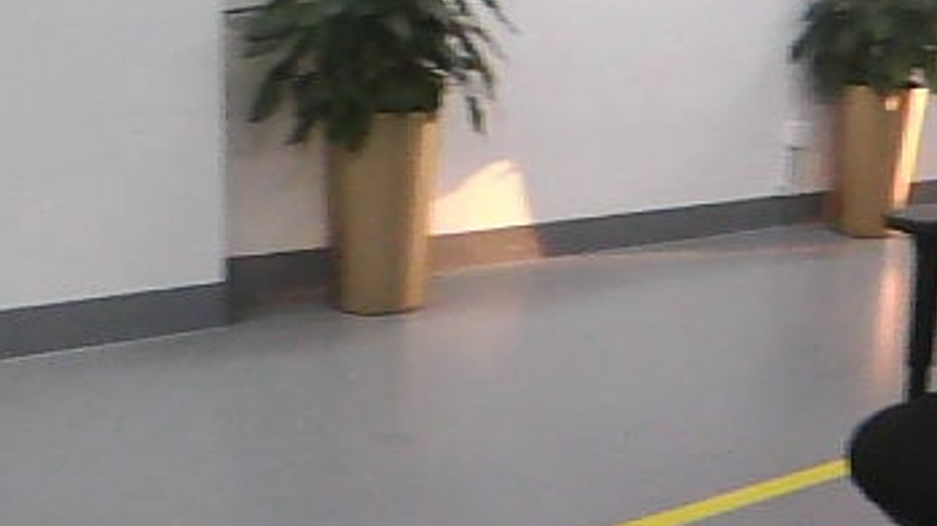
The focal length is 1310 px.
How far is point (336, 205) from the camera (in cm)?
343.1
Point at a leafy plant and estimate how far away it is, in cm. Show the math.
Location: (366, 30)
Edge pixels: (243, 26), (490, 61)
Apparent size = sqrt((490 - 243)^2 + (61 - 26)^2) = 249 px
Physical size: about 62.0 cm
Distance = focal length * physical size / apparent size = 1310 * 62.0 / 249 = 326.2 cm
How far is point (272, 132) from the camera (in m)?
3.39
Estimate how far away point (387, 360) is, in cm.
285.9
